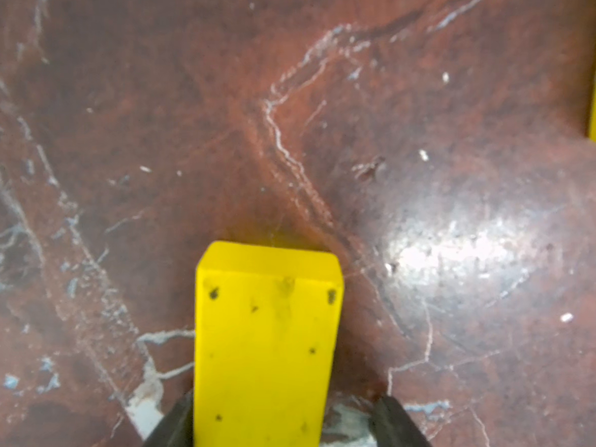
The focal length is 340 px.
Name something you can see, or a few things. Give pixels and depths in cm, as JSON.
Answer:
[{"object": "loose yellow block", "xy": [264, 371], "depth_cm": 7.4}, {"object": "desk", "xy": [11, 128], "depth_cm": 7.3}]

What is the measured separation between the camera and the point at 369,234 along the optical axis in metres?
0.08

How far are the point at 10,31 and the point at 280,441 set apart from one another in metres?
0.10

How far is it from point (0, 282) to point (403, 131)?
0.343 ft

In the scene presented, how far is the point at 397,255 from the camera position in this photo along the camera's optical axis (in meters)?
0.08

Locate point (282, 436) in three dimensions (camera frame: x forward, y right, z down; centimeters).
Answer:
(7.9, -0.4, 4.6)

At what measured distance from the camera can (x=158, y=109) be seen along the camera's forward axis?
2.87 inches

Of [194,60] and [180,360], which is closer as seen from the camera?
[194,60]

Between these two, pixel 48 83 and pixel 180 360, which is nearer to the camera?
pixel 48 83

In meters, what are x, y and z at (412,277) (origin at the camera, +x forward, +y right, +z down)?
(0.086, 0.028, 0.012)

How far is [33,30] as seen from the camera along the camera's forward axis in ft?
0.22

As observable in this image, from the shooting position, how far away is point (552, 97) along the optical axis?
7.4 centimetres

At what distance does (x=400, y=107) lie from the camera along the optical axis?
0.07 metres

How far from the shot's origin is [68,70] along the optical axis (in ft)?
0.23

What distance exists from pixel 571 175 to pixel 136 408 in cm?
12.4

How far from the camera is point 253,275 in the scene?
6.8 centimetres

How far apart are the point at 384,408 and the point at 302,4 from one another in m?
0.09
